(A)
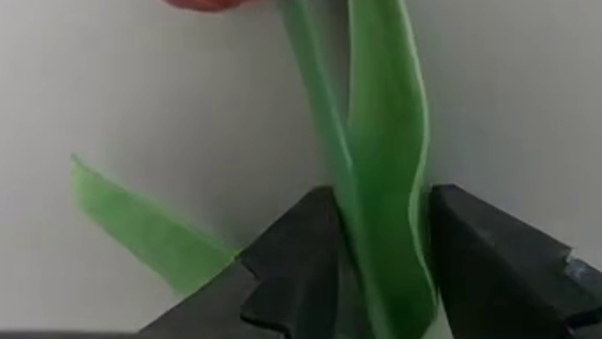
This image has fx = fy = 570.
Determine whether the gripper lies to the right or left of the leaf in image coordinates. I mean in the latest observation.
right
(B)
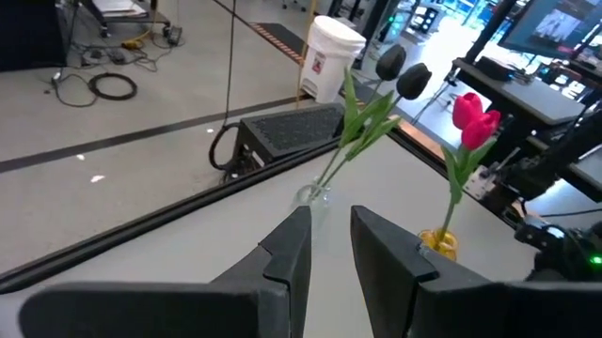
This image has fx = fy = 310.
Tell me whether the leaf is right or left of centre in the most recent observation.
right
